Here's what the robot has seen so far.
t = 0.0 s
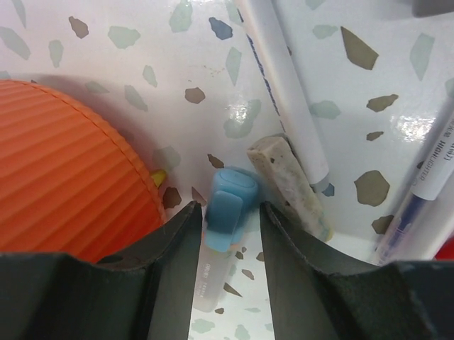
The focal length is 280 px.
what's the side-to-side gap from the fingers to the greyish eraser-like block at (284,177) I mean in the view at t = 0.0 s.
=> Right 2.3 centimetres.
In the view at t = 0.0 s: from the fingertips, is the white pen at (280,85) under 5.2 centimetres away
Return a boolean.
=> False
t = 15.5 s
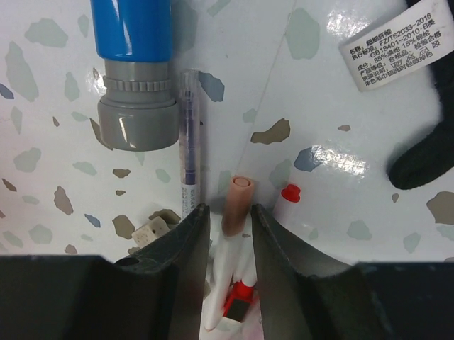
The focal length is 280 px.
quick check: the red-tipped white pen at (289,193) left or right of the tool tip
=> Right.
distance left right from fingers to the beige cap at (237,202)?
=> Right 0.4 centimetres.
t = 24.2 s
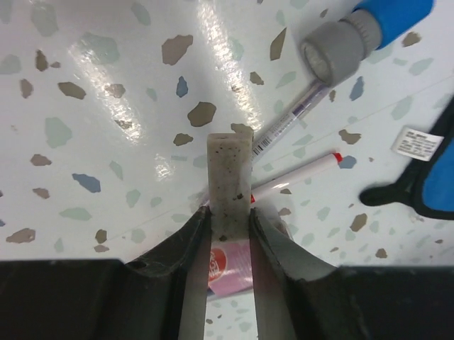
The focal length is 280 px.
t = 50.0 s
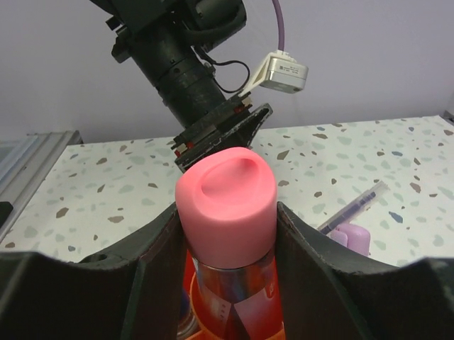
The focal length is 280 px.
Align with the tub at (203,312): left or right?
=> Left.
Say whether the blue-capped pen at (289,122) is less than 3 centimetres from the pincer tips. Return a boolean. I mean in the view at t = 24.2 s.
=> False
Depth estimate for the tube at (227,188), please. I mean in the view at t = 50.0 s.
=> 11.2 centimetres.
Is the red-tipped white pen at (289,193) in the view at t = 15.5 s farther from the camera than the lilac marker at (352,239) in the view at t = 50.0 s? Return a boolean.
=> False
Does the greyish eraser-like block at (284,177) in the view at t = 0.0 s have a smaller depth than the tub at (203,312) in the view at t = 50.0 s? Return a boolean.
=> True
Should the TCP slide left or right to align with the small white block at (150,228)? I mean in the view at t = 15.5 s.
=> Left.
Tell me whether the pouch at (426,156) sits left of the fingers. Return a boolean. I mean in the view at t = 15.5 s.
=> False
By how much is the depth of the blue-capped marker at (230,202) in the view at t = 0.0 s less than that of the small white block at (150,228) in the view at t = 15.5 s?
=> 3.2 centimetres.
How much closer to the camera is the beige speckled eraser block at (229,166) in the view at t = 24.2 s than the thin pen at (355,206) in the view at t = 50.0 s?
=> 5.8 centimetres.
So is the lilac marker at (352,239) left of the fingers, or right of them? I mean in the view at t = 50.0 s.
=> Right.
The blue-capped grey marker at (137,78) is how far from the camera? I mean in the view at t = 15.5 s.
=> 10.3 centimetres.
